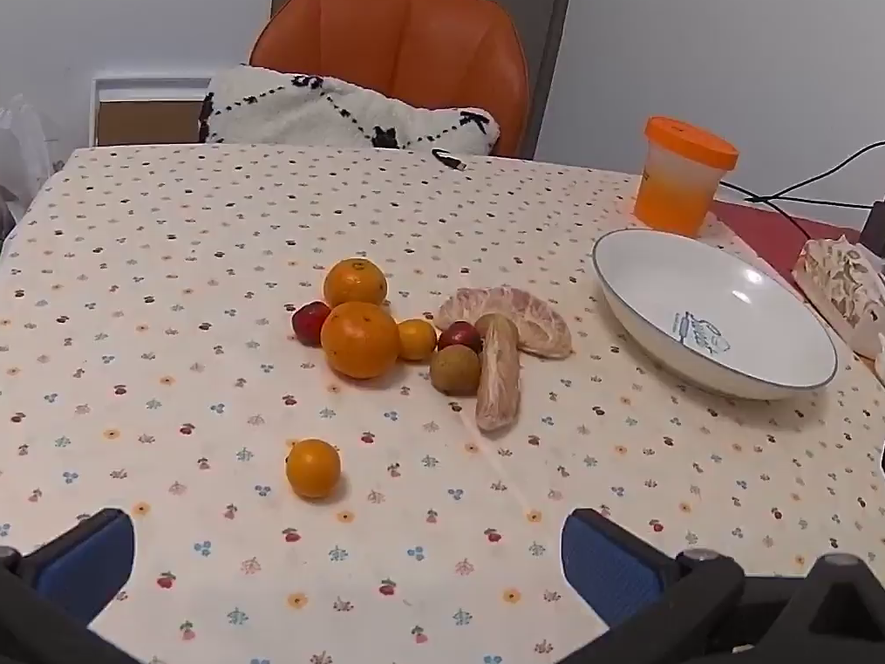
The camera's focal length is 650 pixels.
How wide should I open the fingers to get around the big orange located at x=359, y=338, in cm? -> 4.2 centimetres.
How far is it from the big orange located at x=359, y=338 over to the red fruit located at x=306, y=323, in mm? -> 42 millimetres.
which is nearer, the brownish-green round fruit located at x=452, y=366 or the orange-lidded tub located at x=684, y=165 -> The brownish-green round fruit.
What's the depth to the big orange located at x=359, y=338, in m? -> 0.338 metres.
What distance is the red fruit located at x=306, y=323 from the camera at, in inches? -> 14.4 inches.
